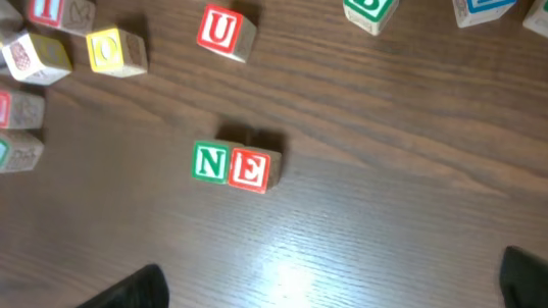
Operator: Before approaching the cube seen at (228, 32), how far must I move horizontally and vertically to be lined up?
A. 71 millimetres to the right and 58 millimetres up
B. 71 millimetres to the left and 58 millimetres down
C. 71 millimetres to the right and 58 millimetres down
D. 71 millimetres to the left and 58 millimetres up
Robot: D
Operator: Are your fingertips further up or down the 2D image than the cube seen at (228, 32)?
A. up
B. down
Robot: B
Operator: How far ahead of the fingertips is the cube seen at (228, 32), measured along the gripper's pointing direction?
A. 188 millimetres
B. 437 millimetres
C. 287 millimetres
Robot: A
